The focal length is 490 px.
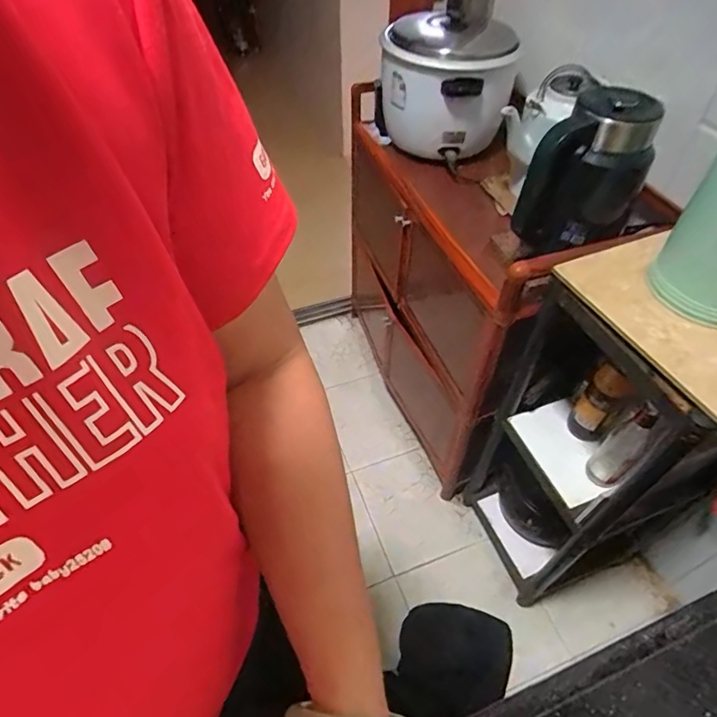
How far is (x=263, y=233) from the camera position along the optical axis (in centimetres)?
27.3

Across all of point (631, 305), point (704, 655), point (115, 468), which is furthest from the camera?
point (631, 305)

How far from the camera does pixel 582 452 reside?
0.917 meters

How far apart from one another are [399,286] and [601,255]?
0.561m

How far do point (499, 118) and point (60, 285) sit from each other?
1.077 meters

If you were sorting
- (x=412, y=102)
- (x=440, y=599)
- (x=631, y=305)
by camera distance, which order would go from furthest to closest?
(x=440, y=599) → (x=412, y=102) → (x=631, y=305)

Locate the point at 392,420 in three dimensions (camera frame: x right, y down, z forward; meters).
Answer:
(0.104, 0.191, 1.508)

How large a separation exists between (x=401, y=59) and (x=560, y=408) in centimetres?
79.2

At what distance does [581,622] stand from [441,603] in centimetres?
31.6

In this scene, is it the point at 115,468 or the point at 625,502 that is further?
the point at 625,502

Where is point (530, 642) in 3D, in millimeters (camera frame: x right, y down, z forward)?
(388, 641, 1111)

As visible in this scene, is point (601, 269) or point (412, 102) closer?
point (601, 269)

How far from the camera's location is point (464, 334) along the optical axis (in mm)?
1008

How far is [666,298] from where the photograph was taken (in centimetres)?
66.7

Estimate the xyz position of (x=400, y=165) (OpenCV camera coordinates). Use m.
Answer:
(0.097, -0.447, 1.141)

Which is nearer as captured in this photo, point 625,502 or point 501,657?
point 625,502

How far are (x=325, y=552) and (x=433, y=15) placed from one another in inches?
45.50

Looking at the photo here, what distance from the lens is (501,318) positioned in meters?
0.813

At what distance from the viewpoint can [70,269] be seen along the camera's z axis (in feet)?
0.521

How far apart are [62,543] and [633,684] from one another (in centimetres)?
42.8

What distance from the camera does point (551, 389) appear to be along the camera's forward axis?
931mm

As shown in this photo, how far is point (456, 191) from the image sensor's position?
1.076m

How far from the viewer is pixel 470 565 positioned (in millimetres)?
1203
